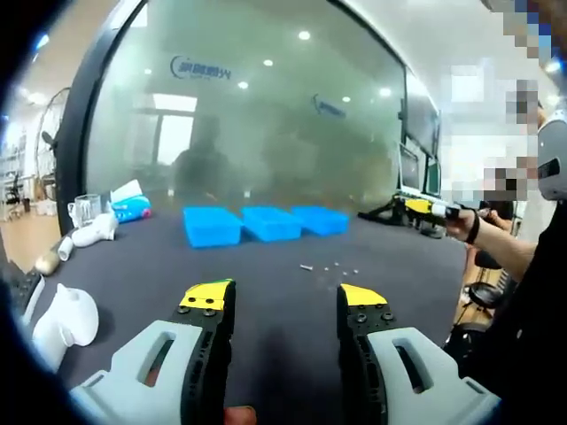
Q1. What depth would a depth sensor at the camera report for point (336,208)? Reply in plain English.
A1. The z-distance from the camera to point (336,208) is 97.1 cm.

Q2. Given 110 cm, is point (207,115) nearer the camera than that? (yes/no)
A2. yes

Q3. Range to point (166,119)? Reply in plain English.
A3. In camera coordinates, point (166,119) has a depth of 48.8 cm.

